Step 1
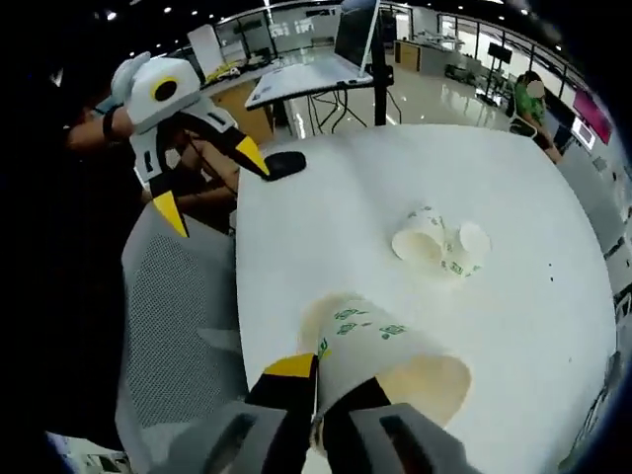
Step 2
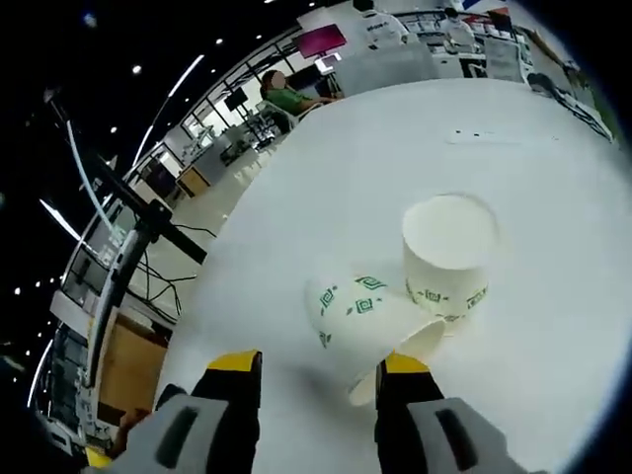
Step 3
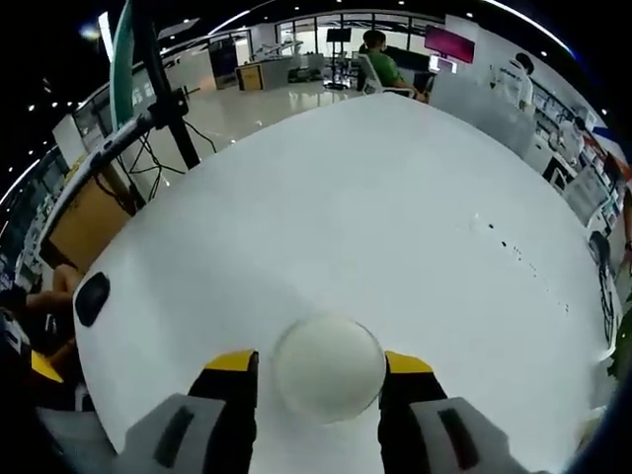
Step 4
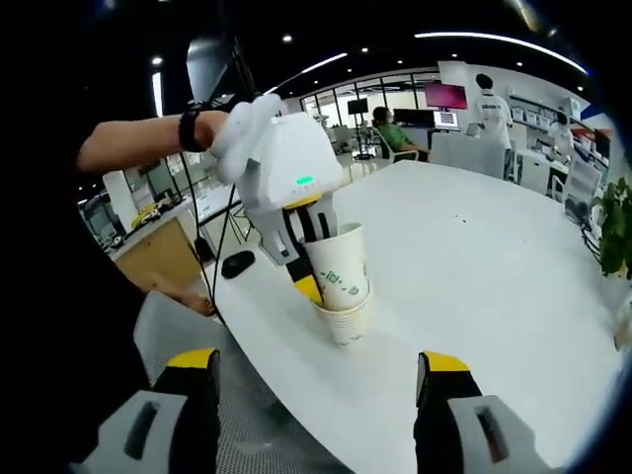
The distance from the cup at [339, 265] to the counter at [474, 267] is 342 mm.
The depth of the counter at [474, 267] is 346 mm.
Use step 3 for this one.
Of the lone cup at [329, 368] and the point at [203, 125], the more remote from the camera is the point at [203, 125].
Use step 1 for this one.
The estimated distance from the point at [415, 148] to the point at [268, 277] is 428 mm.
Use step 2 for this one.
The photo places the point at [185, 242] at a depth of 416 mm.
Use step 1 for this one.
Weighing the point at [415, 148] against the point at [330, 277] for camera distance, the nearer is the point at [330, 277].
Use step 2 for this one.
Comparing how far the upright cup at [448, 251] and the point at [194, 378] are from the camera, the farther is the point at [194, 378].
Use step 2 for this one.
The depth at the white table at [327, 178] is 334 mm.
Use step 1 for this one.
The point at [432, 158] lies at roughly 385 mm from the camera.
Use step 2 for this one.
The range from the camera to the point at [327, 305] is 125 mm.
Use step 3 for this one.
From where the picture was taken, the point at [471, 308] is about 172 mm away.
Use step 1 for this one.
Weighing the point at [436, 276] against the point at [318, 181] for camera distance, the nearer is the point at [436, 276].
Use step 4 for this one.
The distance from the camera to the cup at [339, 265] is 201 mm.
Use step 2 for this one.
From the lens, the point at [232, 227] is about 401 mm away.
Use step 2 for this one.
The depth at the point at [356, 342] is 97 mm.
